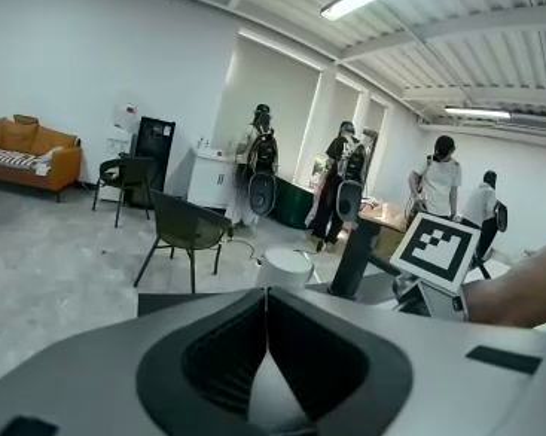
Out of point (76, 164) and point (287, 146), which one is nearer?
point (76, 164)

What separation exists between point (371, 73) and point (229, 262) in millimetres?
3783

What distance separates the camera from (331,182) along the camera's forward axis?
9.257 feet

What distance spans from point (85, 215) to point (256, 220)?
2021 mm

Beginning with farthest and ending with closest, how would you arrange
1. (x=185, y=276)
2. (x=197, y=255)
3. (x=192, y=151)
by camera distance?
(x=192, y=151), (x=197, y=255), (x=185, y=276)

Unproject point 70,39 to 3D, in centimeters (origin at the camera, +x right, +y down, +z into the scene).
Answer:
(-235.9, -197.3, 149.5)

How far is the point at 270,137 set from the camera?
7.778ft

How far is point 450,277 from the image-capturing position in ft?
0.529

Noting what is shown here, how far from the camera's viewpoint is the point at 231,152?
10.046 ft

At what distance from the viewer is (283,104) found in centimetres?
317.3

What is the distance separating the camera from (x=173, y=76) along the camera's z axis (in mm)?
2272

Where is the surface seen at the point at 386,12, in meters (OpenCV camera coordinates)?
(1.341, -2.243, 1.754)

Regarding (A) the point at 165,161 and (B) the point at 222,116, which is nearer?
(A) the point at 165,161

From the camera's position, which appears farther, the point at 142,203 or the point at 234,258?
the point at 142,203

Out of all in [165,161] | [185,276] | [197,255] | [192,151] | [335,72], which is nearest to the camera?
[185,276]

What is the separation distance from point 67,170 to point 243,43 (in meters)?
2.777

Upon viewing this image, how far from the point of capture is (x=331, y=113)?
3.599 m

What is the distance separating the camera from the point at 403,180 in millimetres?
4751

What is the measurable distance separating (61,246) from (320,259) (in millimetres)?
2388

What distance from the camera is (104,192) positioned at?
7.137ft

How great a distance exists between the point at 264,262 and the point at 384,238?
2.970 meters

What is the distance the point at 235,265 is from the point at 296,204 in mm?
1446

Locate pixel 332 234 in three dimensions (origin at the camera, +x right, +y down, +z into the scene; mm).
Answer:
(758, 217, 2863)
